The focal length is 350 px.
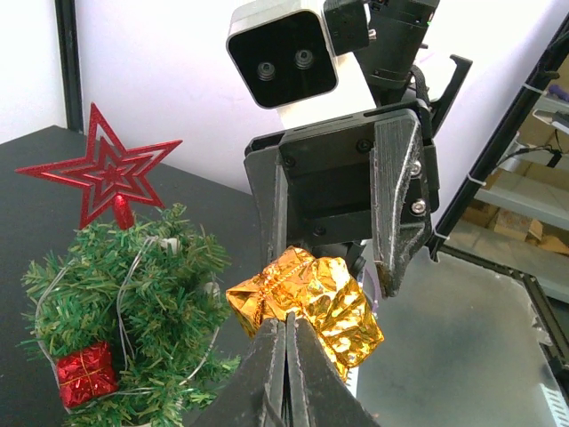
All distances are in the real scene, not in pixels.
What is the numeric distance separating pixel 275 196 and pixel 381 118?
0.206ft

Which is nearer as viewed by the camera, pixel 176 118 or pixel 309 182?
pixel 309 182

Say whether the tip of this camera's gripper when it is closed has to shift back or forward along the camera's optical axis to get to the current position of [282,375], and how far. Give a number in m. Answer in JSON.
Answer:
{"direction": "back", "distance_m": 0.031}

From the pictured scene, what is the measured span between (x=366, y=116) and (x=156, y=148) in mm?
136

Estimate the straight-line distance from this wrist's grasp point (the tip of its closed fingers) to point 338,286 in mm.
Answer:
21

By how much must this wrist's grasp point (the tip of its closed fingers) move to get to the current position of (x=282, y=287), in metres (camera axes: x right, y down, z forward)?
(-0.002, -0.012, 0.008)

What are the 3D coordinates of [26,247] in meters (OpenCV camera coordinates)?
(-0.432, 0.053, 0.575)

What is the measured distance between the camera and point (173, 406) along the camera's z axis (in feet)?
0.89

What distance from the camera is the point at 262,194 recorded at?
157 mm

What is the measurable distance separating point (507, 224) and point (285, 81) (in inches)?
117.46

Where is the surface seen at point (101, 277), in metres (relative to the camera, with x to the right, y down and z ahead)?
(-0.144, 0.048, 0.272)

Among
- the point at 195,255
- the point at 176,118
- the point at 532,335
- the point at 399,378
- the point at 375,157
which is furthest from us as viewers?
the point at 176,118

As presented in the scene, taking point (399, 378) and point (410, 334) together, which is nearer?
point (399, 378)

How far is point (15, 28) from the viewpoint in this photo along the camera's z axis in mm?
731

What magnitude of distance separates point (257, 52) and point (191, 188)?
28.39 inches

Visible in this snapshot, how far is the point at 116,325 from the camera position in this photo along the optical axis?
0.27 m

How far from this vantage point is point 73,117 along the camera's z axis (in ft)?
3.10

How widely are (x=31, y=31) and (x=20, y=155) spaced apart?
0.902 feet

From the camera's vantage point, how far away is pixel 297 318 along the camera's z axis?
9.1cm

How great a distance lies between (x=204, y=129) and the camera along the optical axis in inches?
35.51

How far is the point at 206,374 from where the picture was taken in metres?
0.30

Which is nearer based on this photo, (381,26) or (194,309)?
(381,26)

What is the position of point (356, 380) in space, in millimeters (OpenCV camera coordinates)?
(110, 252, 533)

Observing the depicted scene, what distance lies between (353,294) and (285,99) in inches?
4.11

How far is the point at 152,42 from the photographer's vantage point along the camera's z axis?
0.82 m

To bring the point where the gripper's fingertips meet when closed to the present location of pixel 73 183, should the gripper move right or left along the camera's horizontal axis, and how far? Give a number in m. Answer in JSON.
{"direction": "left", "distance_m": 0.132}

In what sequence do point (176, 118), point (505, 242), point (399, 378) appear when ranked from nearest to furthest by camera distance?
point (399, 378) < point (176, 118) < point (505, 242)
